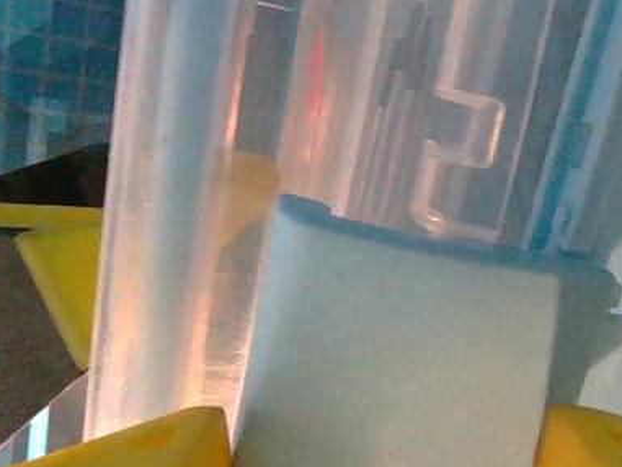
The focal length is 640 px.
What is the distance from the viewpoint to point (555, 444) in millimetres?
84

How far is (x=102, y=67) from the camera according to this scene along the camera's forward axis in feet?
2.229

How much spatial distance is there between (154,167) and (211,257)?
0.057ft

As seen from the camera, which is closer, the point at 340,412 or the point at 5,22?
the point at 340,412

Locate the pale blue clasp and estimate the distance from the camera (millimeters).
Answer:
(392, 392), 88 millimeters

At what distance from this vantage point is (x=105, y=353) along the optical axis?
121 mm

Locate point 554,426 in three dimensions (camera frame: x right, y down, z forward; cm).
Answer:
(3.3, 2.6, 8.5)

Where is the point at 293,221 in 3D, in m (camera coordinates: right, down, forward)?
(-0.002, -0.002, 0.087)

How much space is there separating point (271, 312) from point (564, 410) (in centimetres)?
4.2

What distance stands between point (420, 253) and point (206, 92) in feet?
0.136

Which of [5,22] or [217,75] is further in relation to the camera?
[5,22]

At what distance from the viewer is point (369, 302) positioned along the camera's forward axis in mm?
87

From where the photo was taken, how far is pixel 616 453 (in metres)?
0.071

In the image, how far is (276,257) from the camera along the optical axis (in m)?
0.089

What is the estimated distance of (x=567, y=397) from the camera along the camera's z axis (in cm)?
8.7

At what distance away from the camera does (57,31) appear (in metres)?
0.660

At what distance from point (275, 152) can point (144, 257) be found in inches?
1.10

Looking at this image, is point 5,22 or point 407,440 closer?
point 407,440
